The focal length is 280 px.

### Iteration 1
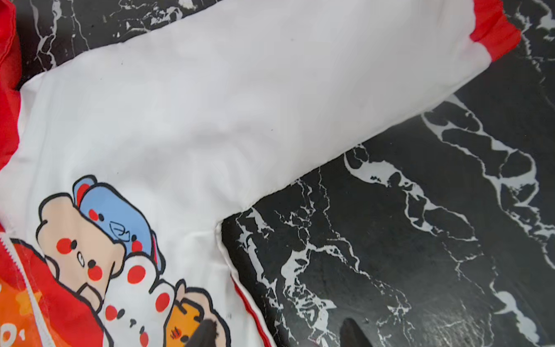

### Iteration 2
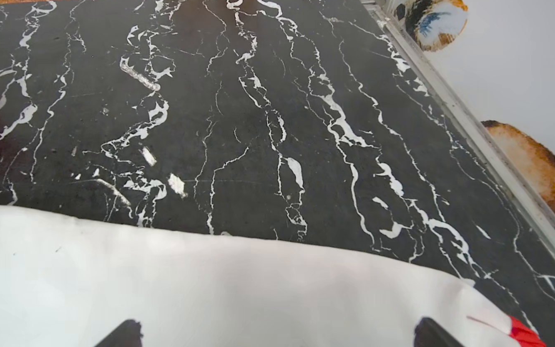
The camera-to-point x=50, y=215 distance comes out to 16.6 centimeters.
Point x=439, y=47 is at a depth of 34.6 centimeters.
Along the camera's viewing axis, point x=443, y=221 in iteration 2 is 19.2 centimeters out.
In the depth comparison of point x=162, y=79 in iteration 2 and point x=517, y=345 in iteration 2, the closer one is point x=517, y=345 in iteration 2.
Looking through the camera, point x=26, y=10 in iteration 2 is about 31.6 centimeters away.
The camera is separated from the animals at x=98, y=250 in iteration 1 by 21.6 centimeters.
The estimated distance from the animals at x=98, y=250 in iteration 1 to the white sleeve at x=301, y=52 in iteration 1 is 20.8 centimeters.
